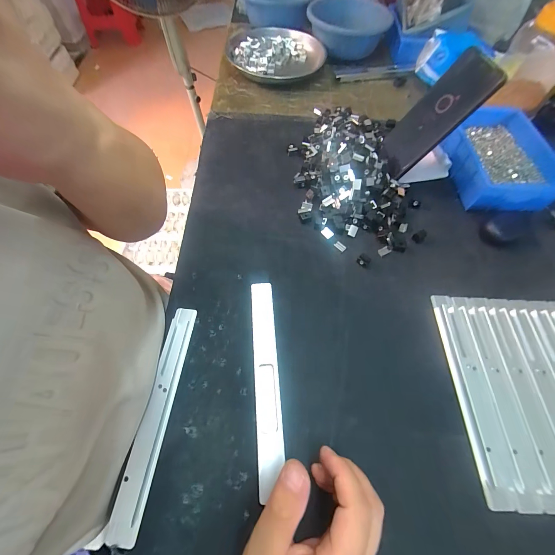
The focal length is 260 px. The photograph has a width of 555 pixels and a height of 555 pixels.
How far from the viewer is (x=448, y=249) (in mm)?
383

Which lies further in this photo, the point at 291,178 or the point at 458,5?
the point at 458,5

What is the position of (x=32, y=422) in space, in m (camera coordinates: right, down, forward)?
(-0.187, 0.111, 0.198)

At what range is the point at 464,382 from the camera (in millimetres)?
287

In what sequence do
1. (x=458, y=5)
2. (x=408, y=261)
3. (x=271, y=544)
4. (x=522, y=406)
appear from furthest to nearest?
(x=458, y=5), (x=408, y=261), (x=522, y=406), (x=271, y=544)

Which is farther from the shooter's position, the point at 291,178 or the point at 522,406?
the point at 291,178

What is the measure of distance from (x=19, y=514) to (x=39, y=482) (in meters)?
0.02

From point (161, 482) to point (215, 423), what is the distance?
0.07 m

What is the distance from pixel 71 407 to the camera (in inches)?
8.55

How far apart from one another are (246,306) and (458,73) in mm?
421

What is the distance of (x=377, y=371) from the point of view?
0.30 meters

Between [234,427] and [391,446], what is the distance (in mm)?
161

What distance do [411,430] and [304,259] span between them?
0.23 meters

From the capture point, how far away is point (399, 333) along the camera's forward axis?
1.057 feet

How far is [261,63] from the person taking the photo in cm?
62.2

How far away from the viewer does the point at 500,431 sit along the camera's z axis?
26.2 cm

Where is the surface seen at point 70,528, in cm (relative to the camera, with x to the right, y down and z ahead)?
(-17.5, 21.3, 21.8)

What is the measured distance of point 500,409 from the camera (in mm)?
272

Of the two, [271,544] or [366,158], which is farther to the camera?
[366,158]

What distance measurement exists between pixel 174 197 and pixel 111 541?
136.6cm

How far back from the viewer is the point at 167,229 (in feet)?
4.07

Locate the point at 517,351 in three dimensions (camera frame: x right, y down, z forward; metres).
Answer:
(0.283, 0.087, 0.304)

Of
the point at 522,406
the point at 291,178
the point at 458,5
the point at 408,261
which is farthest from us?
the point at 458,5
